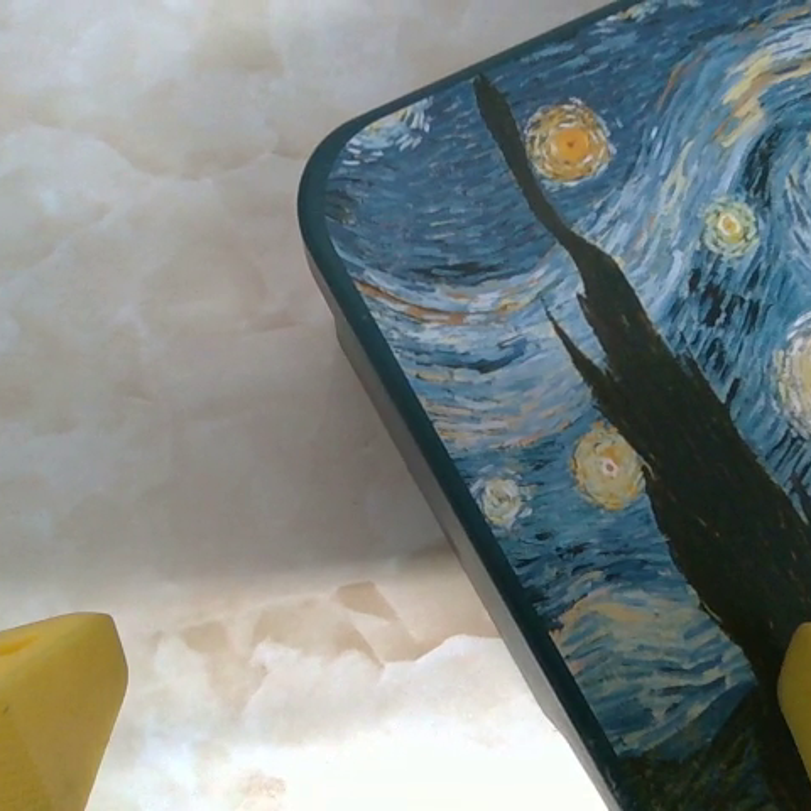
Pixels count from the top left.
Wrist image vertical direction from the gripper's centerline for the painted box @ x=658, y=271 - Up.
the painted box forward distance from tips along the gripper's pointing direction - 27 mm.
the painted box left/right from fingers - Right by 29 mm.
